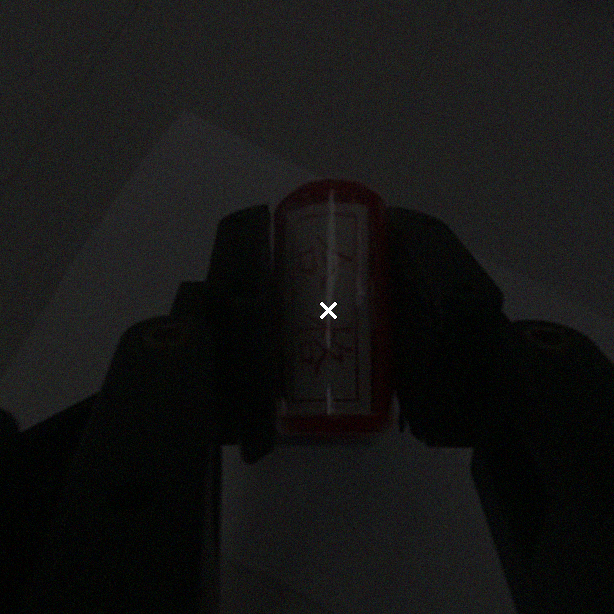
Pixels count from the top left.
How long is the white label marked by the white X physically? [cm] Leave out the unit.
3.8
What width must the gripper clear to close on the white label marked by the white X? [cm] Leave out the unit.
1.5
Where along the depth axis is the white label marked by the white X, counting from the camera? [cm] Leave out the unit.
10.1
